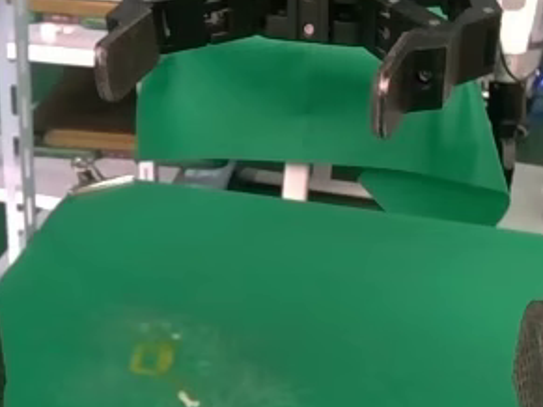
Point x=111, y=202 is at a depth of 83 centimetres.
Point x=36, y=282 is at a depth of 70 centimetres.
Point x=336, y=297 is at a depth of 73 centimetres.
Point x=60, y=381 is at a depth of 60 centimetres.
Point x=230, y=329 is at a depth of 67 centimetres.
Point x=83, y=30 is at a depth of 162 centimetres.
